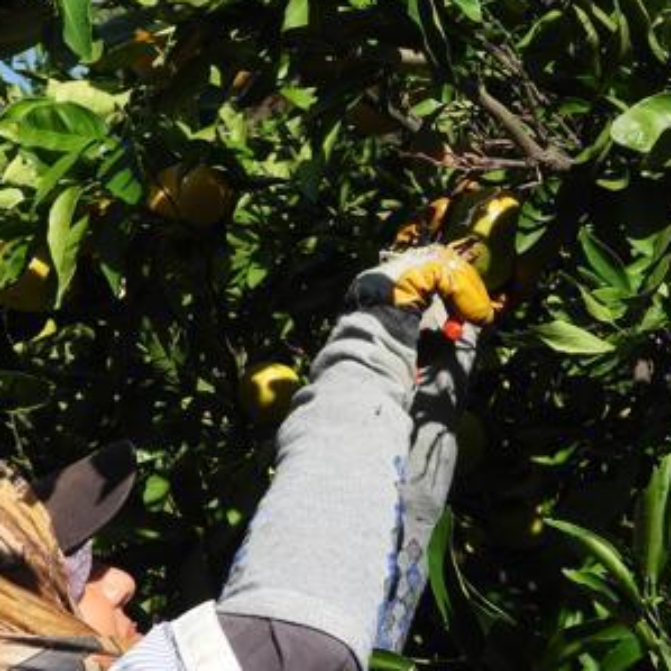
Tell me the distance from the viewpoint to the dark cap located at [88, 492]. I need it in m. 1.768 m.
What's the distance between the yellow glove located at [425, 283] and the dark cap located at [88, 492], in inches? 12.9 in.
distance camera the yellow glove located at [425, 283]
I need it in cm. 171.6 cm.
